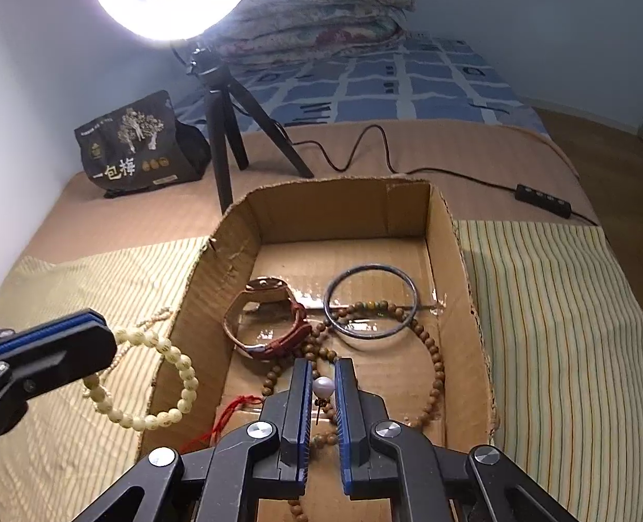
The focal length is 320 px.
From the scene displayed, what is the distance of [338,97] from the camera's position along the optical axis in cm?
61.8

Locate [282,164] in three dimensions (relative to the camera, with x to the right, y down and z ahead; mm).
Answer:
(-54, -134, 427)

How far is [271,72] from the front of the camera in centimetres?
87.6

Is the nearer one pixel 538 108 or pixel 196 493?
pixel 196 493

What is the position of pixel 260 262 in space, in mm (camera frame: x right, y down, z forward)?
(-55, 1, 289)

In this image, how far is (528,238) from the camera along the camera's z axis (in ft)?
0.845

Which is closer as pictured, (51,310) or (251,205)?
(251,205)

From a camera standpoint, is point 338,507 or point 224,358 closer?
point 338,507

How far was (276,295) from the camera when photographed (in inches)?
9.45

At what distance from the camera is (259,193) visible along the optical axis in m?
0.269

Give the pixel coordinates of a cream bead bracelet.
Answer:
[147, 382]

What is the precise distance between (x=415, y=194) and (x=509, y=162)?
21.5cm

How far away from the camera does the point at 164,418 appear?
4.71 inches

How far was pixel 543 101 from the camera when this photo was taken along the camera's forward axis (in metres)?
1.180

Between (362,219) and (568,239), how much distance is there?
21.1 cm

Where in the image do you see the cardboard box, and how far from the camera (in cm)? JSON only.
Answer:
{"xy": [454, 272], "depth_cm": 19.3}

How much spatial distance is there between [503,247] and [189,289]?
0.860 ft

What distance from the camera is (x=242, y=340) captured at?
23.7 cm

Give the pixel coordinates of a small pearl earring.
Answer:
[322,386]

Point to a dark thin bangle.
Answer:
(371, 308)

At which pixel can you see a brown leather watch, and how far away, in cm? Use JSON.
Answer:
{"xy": [267, 318], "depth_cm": 24.8}

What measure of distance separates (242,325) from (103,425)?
162 mm
